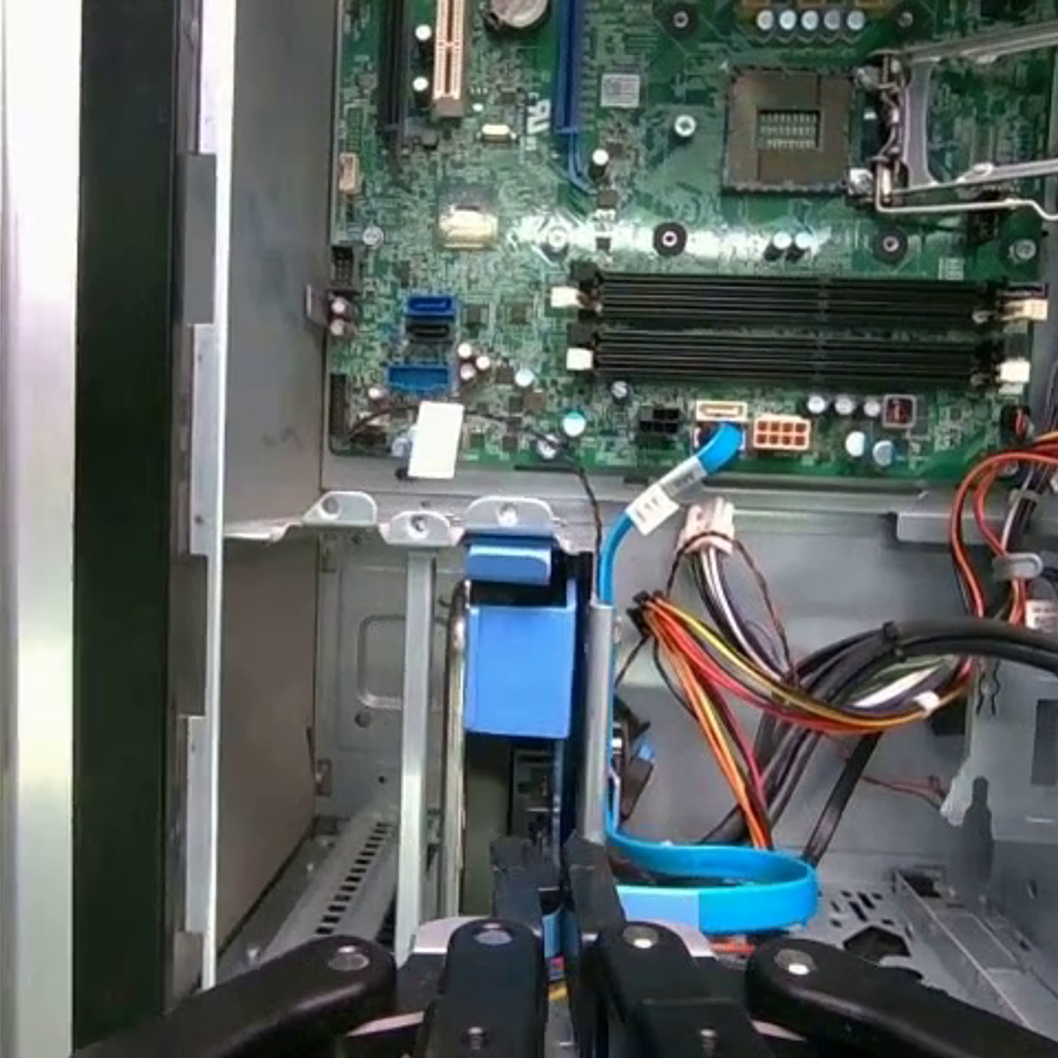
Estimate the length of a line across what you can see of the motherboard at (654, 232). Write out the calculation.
True span ≈ 24.4 cm
Endpoints: (334, 224), (1041, 243)
Span in pixels = √((1041 − 334)² + (243 − 224)²) = 707 px
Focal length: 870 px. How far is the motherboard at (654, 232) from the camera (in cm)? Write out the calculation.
Depth = focal length × true span ÷ span in pixels = 870 × 24.4 ÷ 707 = 30.0 cm
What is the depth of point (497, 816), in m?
0.182
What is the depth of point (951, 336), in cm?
29.3
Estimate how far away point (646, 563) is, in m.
0.321
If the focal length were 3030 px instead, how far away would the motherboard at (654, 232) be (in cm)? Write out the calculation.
Depth = focal length × true span ÷ span in pixels = 3030 × 24.4 ÷ 707 = 104.6 cm
